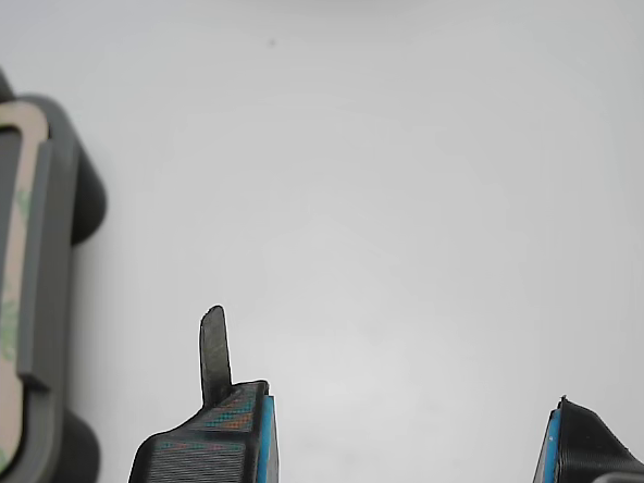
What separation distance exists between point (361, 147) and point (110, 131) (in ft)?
0.397

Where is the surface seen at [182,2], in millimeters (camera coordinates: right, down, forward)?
(-76, -130, 382)

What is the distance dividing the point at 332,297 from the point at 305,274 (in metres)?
0.015

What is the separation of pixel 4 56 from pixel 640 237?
34.6 cm

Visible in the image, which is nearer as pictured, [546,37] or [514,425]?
[514,425]

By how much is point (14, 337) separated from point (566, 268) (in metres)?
0.220

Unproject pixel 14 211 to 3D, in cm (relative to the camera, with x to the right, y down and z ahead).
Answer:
(-11.2, -1.2, 25.1)

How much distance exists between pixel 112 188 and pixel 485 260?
6.63 inches

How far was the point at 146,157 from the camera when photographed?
33.7 cm

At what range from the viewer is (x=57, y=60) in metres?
0.370

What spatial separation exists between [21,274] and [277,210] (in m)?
0.123

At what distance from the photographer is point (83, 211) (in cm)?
30.8

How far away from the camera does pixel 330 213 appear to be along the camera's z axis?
1.048ft

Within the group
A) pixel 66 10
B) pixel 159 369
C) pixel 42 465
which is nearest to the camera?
pixel 42 465

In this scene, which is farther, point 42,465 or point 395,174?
point 395,174

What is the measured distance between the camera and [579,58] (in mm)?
354

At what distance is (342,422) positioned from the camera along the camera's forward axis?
0.279 m

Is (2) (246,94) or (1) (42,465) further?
(2) (246,94)

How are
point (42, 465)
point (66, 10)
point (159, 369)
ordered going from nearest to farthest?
point (42, 465), point (159, 369), point (66, 10)

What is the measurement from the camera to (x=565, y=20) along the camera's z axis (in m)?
0.367

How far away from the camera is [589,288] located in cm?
29.8

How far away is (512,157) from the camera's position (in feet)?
1.078

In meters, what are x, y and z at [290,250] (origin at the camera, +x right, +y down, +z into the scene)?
(-0.013, 0.004, 0.313)
